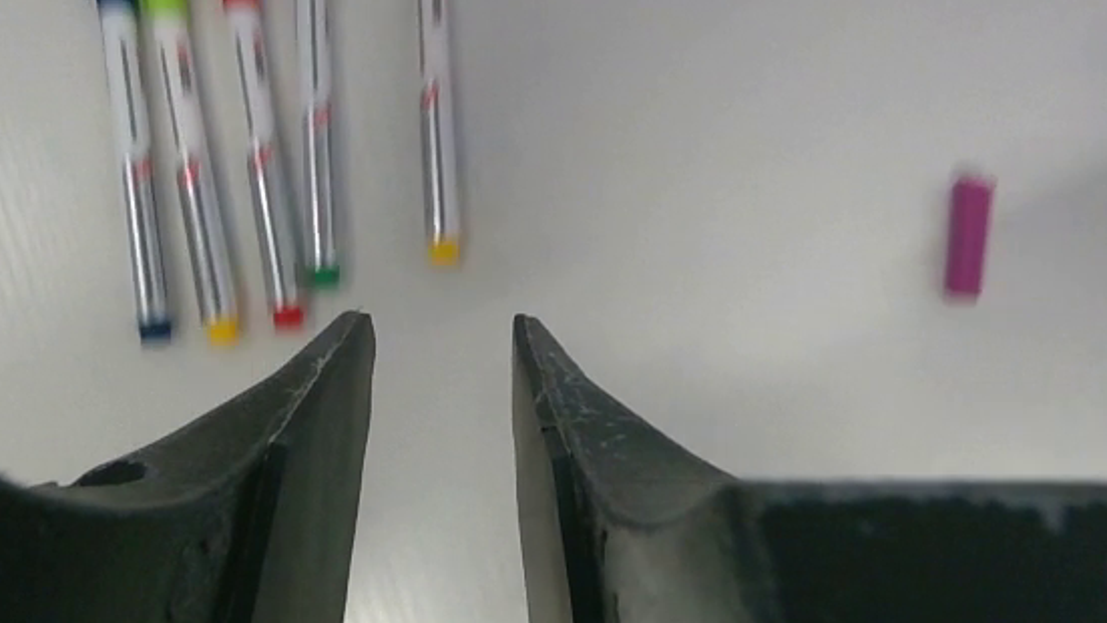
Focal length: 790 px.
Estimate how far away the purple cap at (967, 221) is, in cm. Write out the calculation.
Real size ~ 4.3 cm
Endpoints: (958, 300), (973, 176)
Size in the image = sqrt((973 - 958)**2 + (300 - 176)**2) = 125 px
Distance = focal length * real size / size in the image = 790 * 4.3 / 125 = 27.2 cm
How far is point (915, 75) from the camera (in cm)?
27.8
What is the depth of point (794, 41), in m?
0.27
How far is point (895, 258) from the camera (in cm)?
27.2
